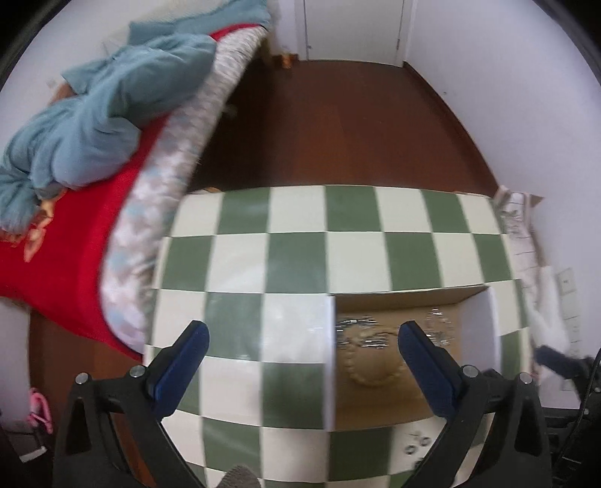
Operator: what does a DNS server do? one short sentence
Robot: It translates domain names into IP addresses.
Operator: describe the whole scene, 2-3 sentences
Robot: A table with a green and white checkered cover stands in a bedroom, with an open box holding metal pieces and a beaded loop on it. Two dark gripper assemblies reach in from the bottom corners. Behind the table are a bed with rumpled blue bedding, a dark reddish-brown floor and a white door.
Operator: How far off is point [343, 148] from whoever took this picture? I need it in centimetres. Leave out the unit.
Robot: 97.1
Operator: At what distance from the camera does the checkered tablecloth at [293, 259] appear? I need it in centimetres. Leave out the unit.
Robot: 28.3
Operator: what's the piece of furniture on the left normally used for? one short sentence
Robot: It's normally used for sleeping.
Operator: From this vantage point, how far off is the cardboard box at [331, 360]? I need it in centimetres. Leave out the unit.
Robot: 16.9
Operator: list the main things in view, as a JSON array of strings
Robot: ["checkered table cover", "open box", "beaded loop", "small metal pieces", "bed", "blue bedding", "red cloth", "white door", "two robot grippers"]
